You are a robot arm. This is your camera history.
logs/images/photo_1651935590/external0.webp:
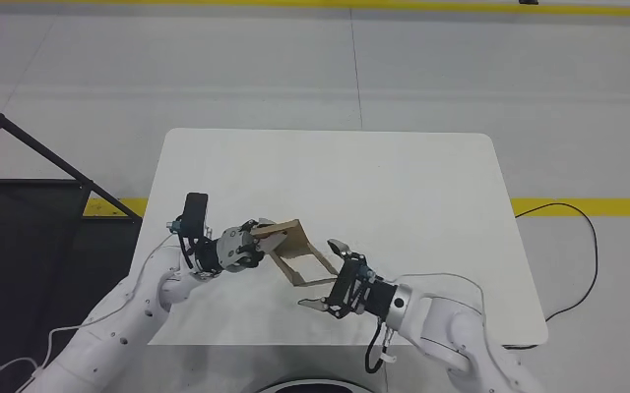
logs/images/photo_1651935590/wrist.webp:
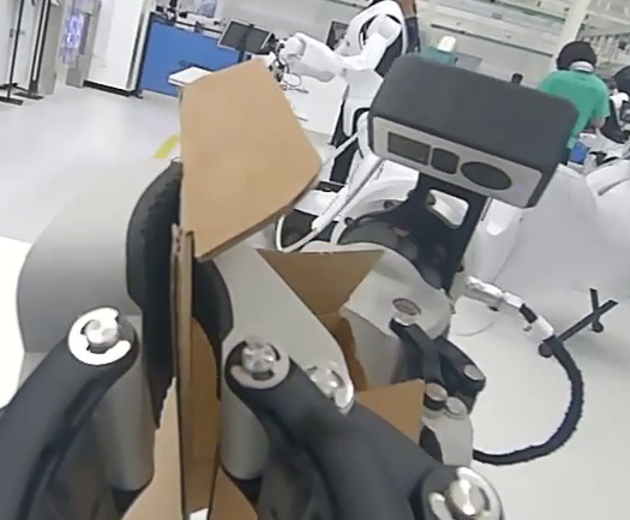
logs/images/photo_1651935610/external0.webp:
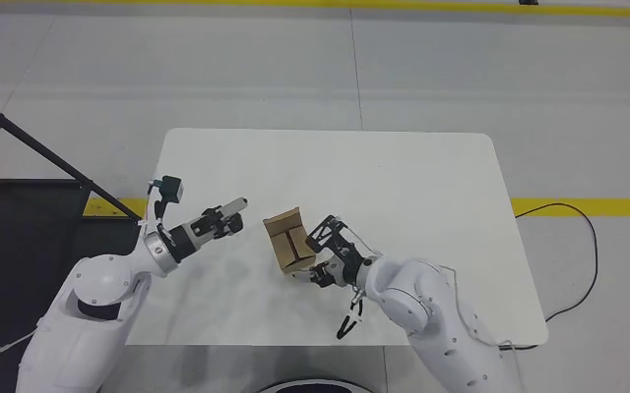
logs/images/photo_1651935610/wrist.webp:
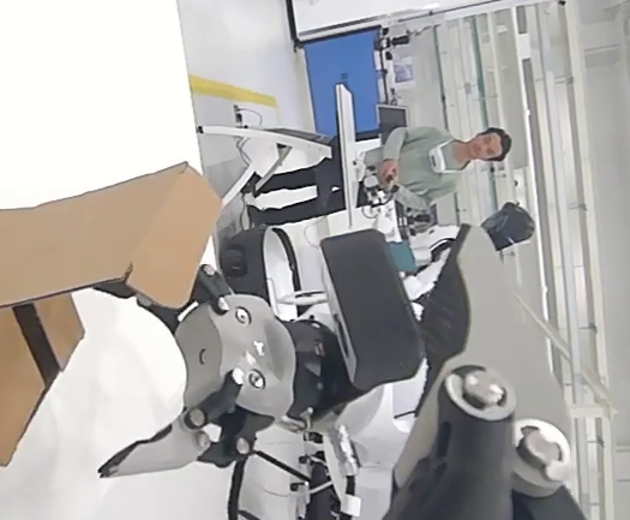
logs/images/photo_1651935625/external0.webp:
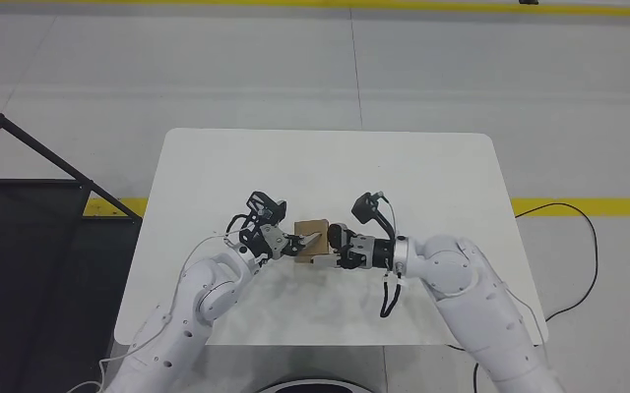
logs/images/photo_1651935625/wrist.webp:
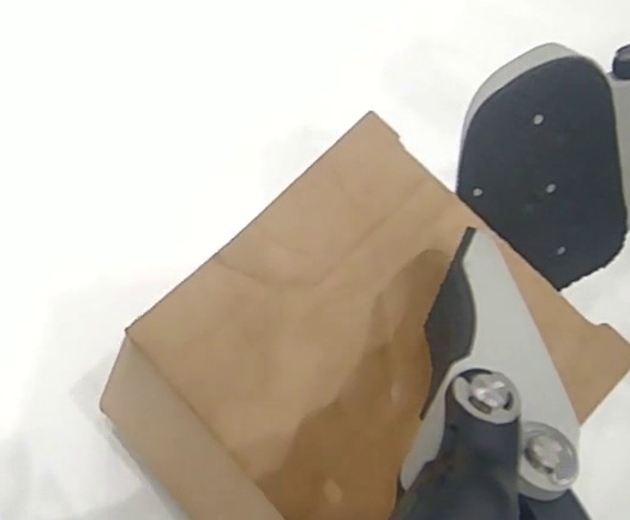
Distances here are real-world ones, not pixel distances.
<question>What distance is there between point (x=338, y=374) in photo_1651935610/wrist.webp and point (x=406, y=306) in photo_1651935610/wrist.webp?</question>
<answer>10cm.</answer>
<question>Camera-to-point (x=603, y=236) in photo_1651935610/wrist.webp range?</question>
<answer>629cm.</answer>
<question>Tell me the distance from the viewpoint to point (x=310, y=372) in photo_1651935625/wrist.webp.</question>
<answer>14cm.</answer>
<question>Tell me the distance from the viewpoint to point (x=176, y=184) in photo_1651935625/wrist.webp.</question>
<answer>25cm.</answer>
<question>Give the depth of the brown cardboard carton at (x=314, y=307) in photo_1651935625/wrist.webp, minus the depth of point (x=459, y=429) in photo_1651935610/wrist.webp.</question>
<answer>5cm.</answer>
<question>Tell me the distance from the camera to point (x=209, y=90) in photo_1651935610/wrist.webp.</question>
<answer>322cm.</answer>
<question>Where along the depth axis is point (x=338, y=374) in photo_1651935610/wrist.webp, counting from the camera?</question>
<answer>35cm.</answer>
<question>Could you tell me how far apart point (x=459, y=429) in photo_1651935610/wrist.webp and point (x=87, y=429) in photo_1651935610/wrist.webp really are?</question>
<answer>43cm.</answer>
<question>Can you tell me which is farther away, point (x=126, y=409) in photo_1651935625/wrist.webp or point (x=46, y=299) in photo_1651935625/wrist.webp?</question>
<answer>Point (x=46, y=299) in photo_1651935625/wrist.webp.</answer>
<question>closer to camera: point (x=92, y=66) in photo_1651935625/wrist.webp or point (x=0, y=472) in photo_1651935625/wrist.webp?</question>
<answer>Point (x=0, y=472) in photo_1651935625/wrist.webp.</answer>
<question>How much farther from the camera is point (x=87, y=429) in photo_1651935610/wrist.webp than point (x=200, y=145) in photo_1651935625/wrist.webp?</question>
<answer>18cm.</answer>
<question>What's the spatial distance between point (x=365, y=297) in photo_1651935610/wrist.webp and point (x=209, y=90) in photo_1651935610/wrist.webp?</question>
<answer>317cm.</answer>
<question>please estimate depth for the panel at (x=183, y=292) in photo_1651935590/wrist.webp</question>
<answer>11cm.</answer>
